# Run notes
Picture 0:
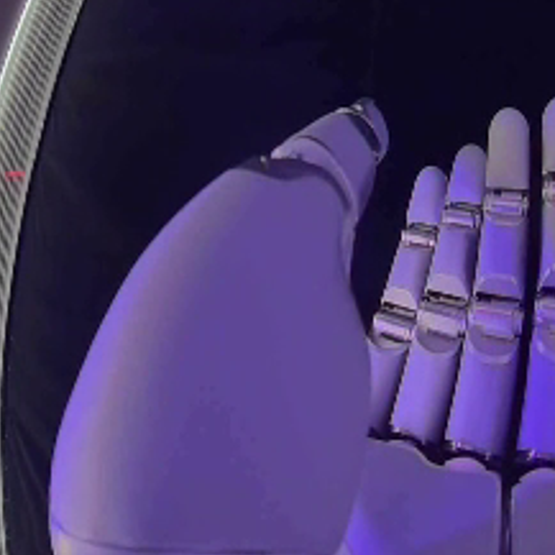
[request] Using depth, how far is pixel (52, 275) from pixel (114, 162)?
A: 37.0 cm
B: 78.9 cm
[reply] A
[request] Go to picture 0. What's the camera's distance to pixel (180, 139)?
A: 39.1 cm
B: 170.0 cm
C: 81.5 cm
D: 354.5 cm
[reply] C
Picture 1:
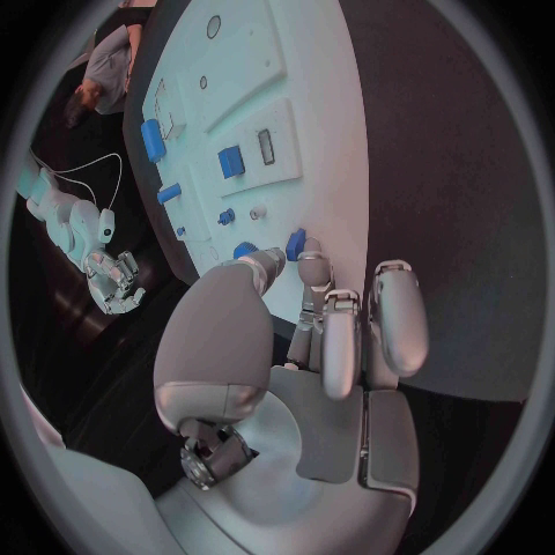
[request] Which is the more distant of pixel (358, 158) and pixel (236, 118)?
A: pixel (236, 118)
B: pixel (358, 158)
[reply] A
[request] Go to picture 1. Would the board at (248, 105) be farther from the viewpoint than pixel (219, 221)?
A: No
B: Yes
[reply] A
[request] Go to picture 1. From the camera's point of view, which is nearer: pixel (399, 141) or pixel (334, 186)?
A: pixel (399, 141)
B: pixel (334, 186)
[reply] A
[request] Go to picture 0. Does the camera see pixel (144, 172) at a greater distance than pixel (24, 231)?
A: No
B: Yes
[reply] A
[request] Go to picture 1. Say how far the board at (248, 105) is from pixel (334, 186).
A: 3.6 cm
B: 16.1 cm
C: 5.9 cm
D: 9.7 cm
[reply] D
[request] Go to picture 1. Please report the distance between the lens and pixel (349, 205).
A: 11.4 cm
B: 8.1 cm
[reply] A
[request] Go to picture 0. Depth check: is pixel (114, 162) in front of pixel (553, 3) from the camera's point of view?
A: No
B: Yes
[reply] A
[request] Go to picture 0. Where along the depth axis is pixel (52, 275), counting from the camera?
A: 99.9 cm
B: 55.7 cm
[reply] A
